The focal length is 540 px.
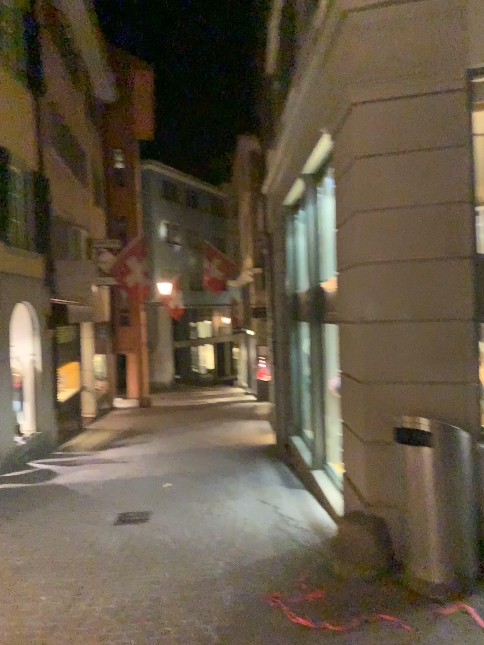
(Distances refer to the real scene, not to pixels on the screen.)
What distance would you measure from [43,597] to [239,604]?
1495mm

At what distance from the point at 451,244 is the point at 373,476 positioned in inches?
75.0

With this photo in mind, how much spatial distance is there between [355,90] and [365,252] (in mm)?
1270

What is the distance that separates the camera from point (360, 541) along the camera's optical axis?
3.99 meters

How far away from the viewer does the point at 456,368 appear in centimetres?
403

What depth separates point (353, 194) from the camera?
13.9 feet

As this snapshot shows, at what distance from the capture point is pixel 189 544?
4945 millimetres

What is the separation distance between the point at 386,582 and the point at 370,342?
5.73 ft

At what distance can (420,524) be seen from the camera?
3.58 meters

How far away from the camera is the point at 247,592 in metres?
3.87

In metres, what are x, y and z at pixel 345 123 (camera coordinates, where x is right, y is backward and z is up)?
(0.83, -4.27, 1.53)

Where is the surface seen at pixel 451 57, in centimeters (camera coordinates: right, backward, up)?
(155, -394, 190)

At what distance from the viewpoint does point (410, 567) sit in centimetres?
369

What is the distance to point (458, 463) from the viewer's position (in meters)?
3.65

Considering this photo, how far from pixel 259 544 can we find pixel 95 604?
1555mm

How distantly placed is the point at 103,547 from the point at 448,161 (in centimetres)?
446

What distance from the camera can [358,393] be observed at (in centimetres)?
439

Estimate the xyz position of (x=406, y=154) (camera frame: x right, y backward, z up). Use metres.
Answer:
(1.26, -4.09, 1.23)
